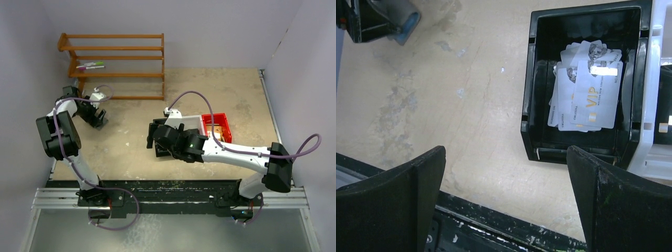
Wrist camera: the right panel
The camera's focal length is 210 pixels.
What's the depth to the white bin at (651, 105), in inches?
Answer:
~7.6 inches.
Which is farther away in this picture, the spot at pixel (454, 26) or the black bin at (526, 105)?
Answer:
The spot at pixel (454, 26).
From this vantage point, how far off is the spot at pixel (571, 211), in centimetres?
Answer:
~29.3 centimetres.
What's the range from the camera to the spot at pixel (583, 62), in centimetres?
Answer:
~27.2 centimetres.
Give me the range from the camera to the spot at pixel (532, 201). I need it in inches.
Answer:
~12.3 inches.
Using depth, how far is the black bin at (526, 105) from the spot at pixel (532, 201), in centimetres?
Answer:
~15.8 centimetres.
